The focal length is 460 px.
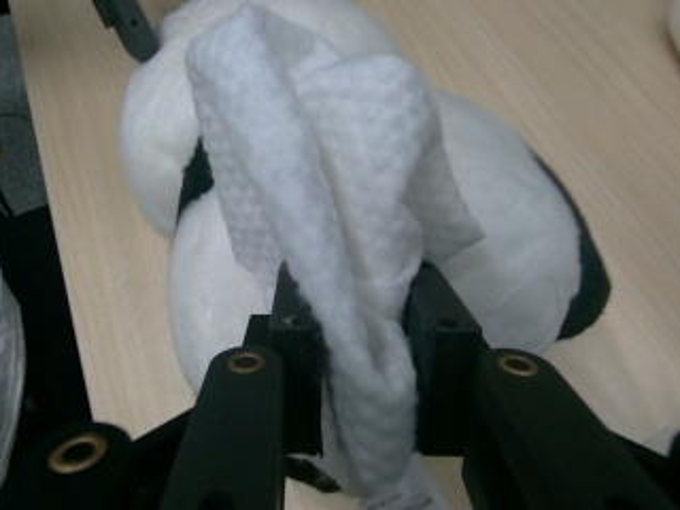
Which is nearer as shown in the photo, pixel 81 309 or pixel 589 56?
pixel 81 309

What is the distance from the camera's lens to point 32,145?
111.7 centimetres

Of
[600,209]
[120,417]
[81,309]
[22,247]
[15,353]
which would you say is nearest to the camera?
[120,417]

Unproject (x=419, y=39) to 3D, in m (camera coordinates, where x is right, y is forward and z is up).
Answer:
(0.055, 0.323, 0.149)

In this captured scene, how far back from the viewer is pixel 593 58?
1.022 feet

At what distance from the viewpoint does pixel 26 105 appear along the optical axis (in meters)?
1.178

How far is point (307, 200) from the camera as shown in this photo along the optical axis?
3.25 inches

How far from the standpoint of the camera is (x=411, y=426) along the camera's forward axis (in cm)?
8.0

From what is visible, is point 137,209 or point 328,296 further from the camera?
point 137,209

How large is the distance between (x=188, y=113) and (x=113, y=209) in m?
0.138

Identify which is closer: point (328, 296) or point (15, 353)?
point (328, 296)

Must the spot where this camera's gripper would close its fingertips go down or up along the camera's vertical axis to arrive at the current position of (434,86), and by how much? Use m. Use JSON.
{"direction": "up", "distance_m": 0.116}

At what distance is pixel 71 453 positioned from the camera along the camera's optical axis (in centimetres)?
5.3

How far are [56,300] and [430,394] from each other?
367 mm

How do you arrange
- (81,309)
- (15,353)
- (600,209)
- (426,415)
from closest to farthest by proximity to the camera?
1. (426,415)
2. (81,309)
3. (600,209)
4. (15,353)

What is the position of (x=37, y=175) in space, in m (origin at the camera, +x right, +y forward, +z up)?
(-0.743, 1.078, 0.196)

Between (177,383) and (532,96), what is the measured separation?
10.65 inches

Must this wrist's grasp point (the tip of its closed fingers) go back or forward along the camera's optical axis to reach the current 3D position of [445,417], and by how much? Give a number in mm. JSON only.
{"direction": "back", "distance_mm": 36}

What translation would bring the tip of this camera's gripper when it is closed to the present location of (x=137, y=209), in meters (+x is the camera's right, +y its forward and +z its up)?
(-0.123, 0.157, 0.034)

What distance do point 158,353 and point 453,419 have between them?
0.193 meters

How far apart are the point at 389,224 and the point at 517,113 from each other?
0.794 ft

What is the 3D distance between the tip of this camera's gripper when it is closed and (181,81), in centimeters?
10.6

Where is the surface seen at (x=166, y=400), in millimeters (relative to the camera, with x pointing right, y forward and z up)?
(-86, 222, -72)

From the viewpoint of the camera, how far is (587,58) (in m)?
0.312

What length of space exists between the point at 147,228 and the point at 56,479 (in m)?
0.234

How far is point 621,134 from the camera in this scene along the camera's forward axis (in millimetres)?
285

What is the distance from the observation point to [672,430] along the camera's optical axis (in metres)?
0.215
